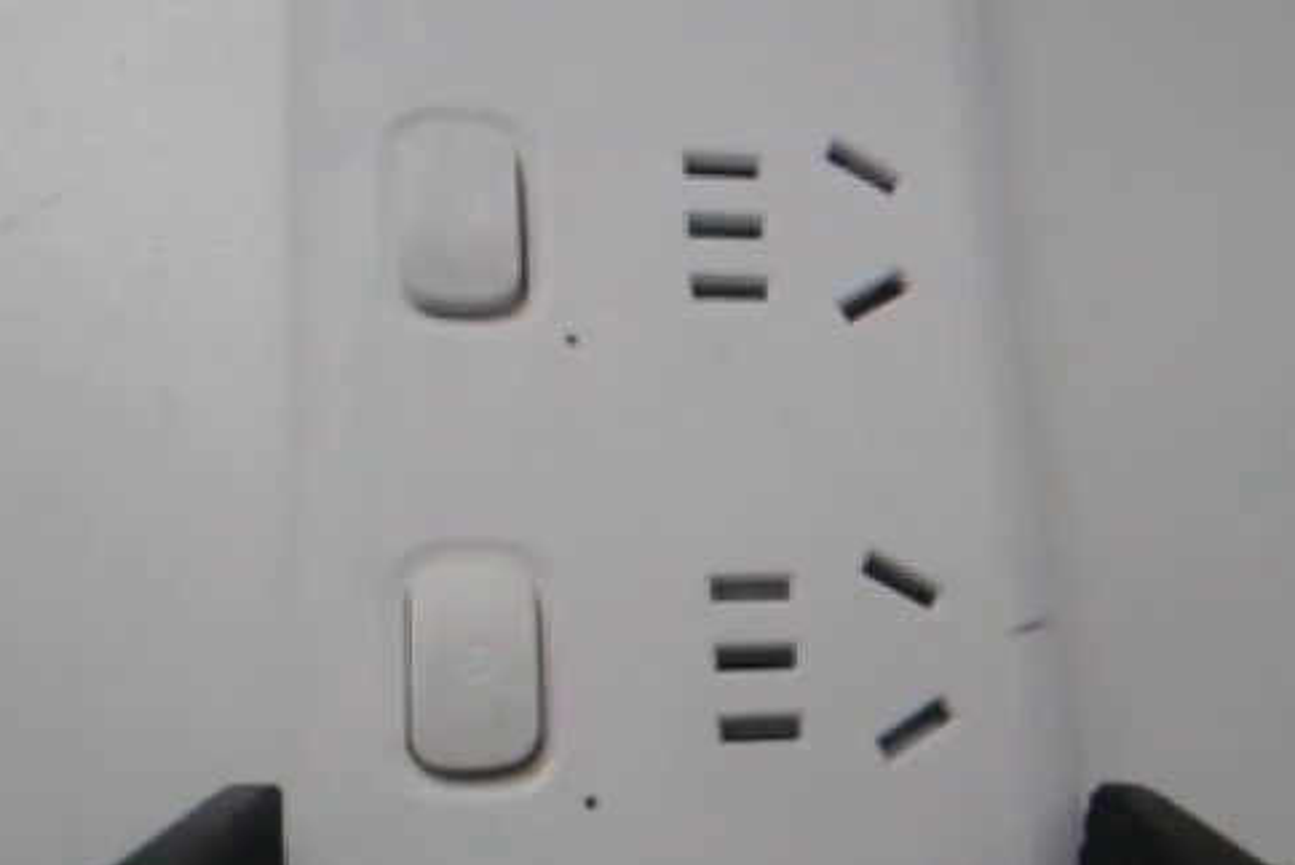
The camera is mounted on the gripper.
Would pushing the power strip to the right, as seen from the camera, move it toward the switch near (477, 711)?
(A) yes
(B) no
(B) no
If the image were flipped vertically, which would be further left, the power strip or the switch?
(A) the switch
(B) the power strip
(A) the switch
